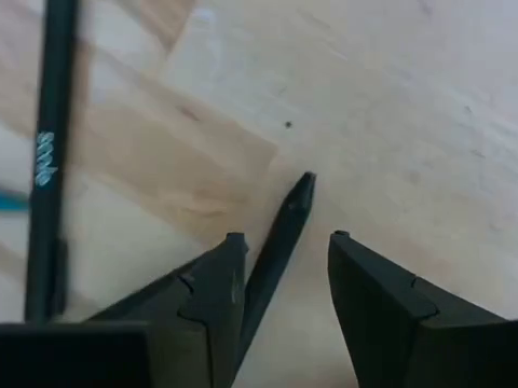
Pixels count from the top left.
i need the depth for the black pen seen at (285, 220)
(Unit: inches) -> 4.6 in
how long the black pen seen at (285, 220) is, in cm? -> 6.2 cm
